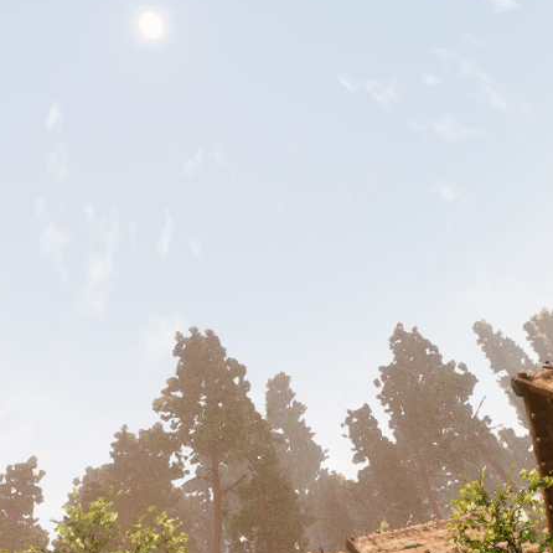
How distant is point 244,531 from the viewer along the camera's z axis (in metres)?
51.2

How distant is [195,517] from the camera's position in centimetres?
6740

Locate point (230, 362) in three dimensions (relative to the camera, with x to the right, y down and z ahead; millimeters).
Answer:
(-8094, 15922, 69768)

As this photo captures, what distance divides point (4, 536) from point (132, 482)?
1622cm

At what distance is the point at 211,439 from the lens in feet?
178

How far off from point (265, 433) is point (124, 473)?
75.6 feet

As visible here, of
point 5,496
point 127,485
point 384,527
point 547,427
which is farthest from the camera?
point 127,485

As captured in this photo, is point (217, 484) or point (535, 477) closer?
point (535, 477)

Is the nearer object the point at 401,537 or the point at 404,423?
the point at 401,537

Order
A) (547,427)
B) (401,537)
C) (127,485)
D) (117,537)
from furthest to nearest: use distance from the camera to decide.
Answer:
(127,485) > (117,537) > (401,537) > (547,427)

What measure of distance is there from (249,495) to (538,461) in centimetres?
5312

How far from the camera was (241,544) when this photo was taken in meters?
53.6

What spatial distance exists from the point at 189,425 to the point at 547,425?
56.7 m

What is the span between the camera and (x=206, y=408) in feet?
199

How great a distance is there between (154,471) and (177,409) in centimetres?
1083

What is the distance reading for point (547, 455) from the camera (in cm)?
1409

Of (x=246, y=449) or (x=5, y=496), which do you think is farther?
(x=246, y=449)

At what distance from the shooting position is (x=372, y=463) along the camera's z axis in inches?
2506

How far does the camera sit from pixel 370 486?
6274 centimetres

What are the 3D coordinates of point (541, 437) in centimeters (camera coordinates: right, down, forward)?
(1023, 628, 1393)

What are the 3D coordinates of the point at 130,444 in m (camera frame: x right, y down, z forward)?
(-24.45, 28.94, 66.08)

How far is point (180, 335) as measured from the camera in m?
78.7

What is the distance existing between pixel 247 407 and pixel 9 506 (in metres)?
34.0
